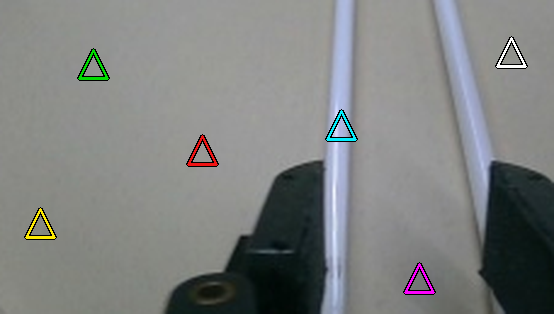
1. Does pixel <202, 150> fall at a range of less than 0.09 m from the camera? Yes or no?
No.
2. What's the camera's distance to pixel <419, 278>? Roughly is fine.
0.13 m.
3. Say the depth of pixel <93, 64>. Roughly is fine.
0.18 m.
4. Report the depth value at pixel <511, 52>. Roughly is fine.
0.15 m.
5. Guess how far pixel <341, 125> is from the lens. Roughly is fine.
0.15 m.
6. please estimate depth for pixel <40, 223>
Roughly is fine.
0.16 m.
